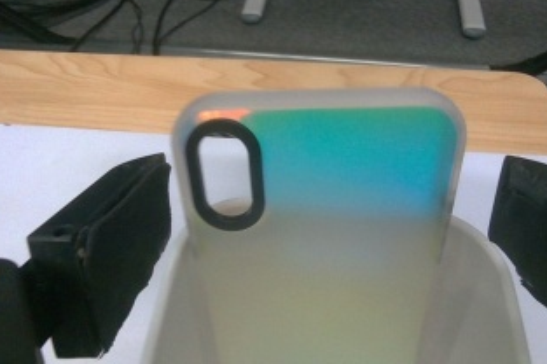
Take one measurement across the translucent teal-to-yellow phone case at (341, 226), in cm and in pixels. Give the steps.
Physical span ~ 7.0 cm
Opposite edges: (189, 226), (444, 226)
Apparent span = 444 - 189 = 255 px
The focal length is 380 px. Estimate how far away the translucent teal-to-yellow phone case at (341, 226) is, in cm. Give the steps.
Depth = focal length * physical span / apparent span = 380 * 7.0 / 255 = 10.4 cm
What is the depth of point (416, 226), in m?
0.108
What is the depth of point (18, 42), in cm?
126.2
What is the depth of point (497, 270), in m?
0.094
